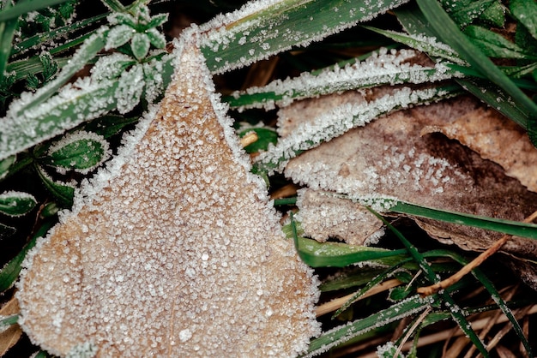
(1) the brown dried leaf at pixel (172,248) how wide
Solution: 1.8 inches
(2) how wide the small oval green leaf at pixel (77,152) is?
Solution: 0.3 inches
(3) In the real world, how long is the small oval green leaf at pixel (77,152)?
Solution: 0.5 inches
(4) depth from camera for the brown dried leaf at pixel (172,248)
Solution: 4.5 inches
